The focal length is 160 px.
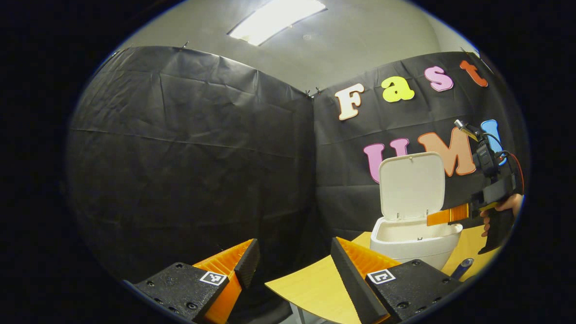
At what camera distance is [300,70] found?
6.455 feet

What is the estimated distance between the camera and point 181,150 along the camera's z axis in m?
0.50

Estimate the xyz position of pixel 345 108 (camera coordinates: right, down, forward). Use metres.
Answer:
(0.426, -0.466, 1.047)

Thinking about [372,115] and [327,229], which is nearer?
[372,115]

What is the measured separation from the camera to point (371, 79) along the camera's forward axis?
0.87 metres

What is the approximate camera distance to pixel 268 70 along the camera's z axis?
6.225 feet

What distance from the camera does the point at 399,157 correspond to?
327 mm

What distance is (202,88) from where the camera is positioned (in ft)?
1.88

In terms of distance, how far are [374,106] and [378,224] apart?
0.89 metres

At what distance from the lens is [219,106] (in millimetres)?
641

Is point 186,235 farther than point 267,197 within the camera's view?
No

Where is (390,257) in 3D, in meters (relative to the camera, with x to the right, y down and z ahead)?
(0.194, 0.208, 0.193)

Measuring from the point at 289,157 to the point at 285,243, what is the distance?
610mm

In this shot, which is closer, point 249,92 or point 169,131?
point 169,131

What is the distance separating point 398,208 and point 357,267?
0.37 m

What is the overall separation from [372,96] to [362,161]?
0.53 m

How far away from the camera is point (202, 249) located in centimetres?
47.6
